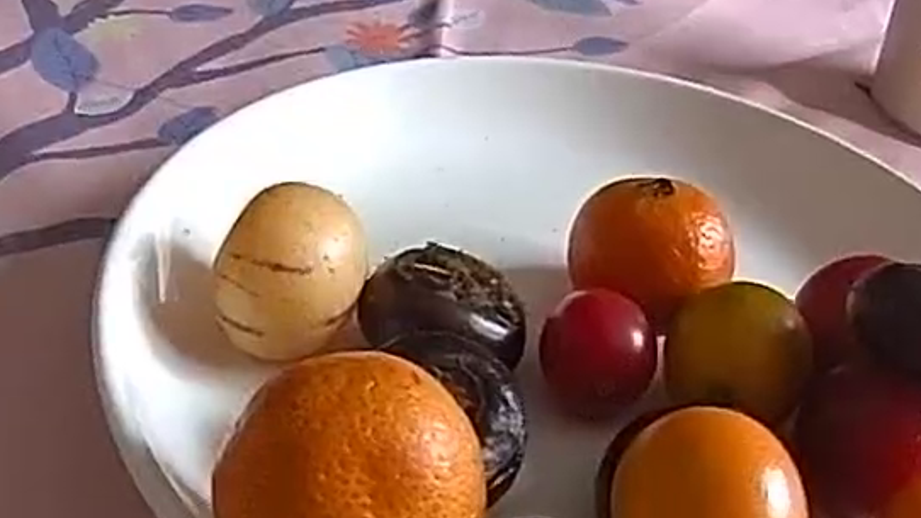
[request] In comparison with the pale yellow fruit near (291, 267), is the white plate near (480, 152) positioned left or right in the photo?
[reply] Right.
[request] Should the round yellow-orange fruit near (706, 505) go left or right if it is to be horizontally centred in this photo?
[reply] Left.
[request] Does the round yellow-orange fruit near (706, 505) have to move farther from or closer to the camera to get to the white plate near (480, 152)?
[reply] Farther.
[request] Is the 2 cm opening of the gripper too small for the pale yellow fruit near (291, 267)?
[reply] Yes.
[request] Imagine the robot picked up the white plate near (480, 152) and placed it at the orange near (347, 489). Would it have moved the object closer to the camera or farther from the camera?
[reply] Closer.
